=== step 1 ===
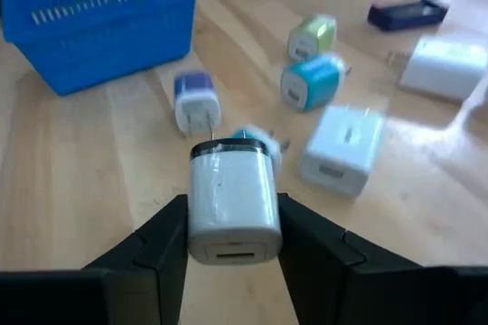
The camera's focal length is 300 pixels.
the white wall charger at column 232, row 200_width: 0.03 m.
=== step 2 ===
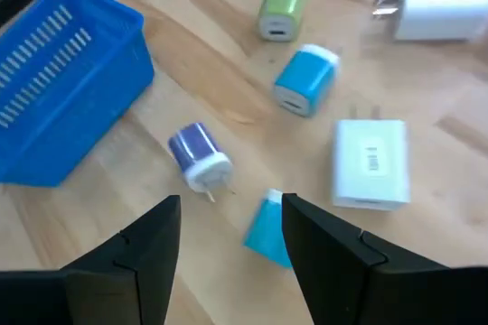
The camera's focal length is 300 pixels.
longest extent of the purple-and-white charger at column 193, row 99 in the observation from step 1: 0.04 m.
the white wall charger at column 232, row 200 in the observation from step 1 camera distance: 0.09 m.
